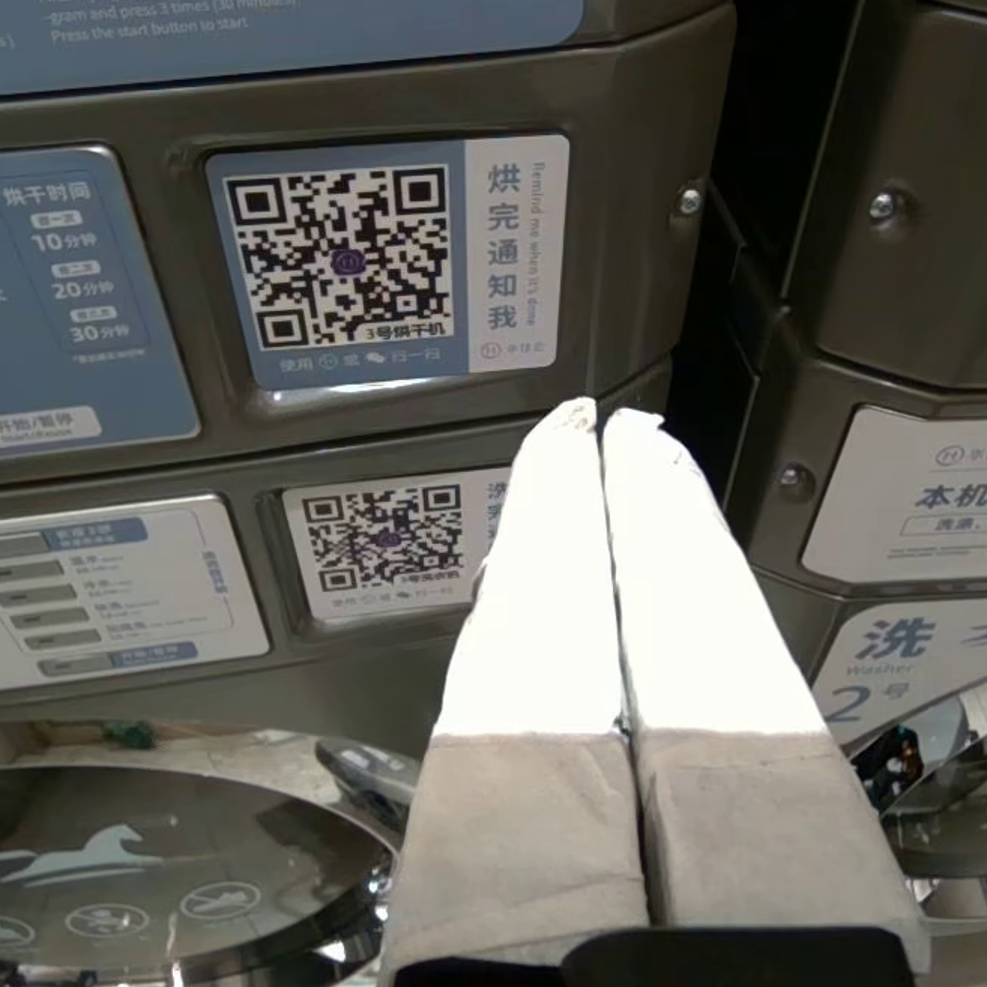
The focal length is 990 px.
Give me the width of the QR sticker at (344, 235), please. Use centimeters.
6.1 cm
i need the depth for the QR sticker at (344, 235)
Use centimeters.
28.6 cm
